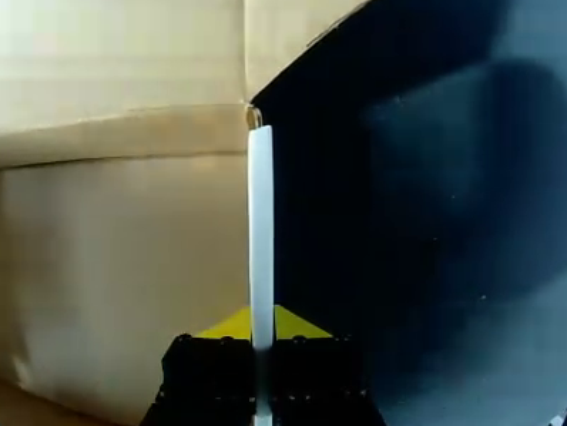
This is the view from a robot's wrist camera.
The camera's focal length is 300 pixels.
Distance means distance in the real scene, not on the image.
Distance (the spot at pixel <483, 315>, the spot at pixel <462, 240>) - 5 cm
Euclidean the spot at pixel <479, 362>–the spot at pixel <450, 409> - 3 cm
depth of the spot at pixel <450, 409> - 13 cm
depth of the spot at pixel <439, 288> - 12 cm
